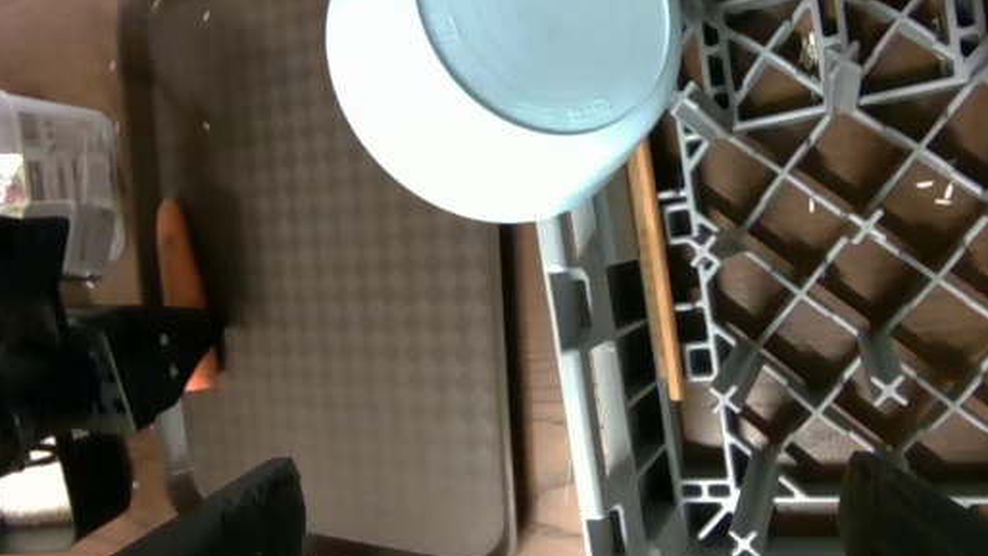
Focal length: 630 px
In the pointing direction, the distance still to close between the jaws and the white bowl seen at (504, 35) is 11.7 centimeters.
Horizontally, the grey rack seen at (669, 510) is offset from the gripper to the right.
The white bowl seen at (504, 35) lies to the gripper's left.
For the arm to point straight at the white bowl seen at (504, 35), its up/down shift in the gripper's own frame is 6.1 centimeters up.
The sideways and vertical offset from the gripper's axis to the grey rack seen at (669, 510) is 4.6 centimeters right and 15.7 centimeters down.
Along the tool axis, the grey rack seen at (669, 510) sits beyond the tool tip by 15.8 centimeters.
